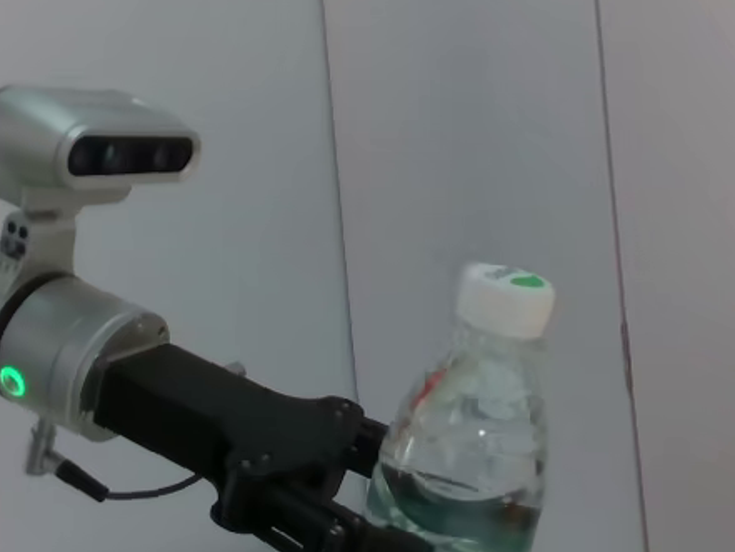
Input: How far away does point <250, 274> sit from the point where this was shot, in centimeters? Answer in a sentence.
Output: The range from the camera to point <250, 274> is 99.6 cm.
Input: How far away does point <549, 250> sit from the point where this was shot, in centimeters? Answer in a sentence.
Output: The range from the camera to point <549, 250> is 77.0 cm.
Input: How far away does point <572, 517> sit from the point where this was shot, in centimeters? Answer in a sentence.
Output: The range from the camera to point <572, 517> is 77.3 cm.
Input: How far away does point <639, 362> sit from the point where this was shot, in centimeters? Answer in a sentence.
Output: The range from the camera to point <639, 362> is 69.9 cm.
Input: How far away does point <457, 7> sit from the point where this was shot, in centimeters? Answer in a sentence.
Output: The range from the camera to point <457, 7> is 84.6 cm.
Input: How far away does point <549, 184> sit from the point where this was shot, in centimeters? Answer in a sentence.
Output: The range from the camera to point <549, 184> is 76.4 cm.
